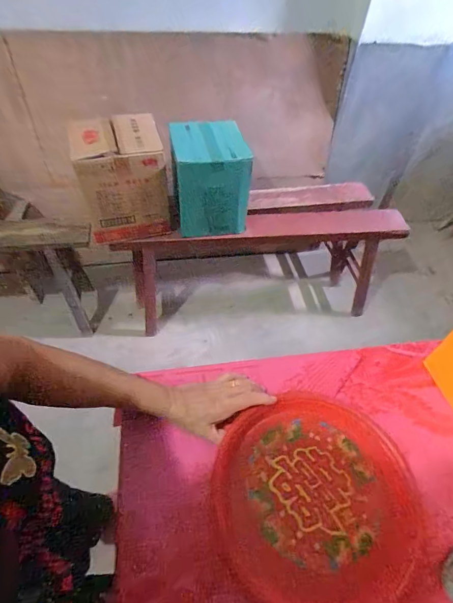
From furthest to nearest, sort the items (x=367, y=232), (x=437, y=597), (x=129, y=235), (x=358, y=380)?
(x=367, y=232)
(x=129, y=235)
(x=358, y=380)
(x=437, y=597)

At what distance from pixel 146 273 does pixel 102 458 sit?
1060mm

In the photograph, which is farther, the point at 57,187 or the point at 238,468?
the point at 57,187

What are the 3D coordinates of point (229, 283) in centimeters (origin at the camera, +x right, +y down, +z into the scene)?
(2.0, -10.8, 212.1)

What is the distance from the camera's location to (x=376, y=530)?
42.8 centimetres

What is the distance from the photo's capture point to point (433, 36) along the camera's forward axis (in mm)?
1897

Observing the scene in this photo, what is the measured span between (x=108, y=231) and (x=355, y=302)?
4.564ft

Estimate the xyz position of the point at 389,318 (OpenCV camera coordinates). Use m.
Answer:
(1.074, 0.109, 2.264)

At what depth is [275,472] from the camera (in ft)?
1.54

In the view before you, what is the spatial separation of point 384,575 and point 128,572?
0.29 meters

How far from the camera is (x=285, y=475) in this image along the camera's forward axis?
46.8cm

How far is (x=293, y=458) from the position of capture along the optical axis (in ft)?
1.58

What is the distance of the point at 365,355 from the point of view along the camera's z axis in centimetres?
60.3

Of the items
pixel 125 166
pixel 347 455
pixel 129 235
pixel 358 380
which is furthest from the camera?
pixel 129 235

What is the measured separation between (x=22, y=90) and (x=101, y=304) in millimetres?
1107

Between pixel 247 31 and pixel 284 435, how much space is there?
1634 mm

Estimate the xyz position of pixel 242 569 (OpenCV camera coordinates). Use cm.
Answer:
(1.8, 30.8, 39.5)

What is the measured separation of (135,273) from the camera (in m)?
2.10

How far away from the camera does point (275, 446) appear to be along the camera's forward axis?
0.49 metres

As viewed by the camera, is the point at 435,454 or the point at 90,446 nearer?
the point at 435,454

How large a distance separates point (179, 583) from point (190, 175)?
4.248 feet

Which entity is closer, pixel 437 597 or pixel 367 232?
pixel 437 597

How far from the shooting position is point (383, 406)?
1.809ft
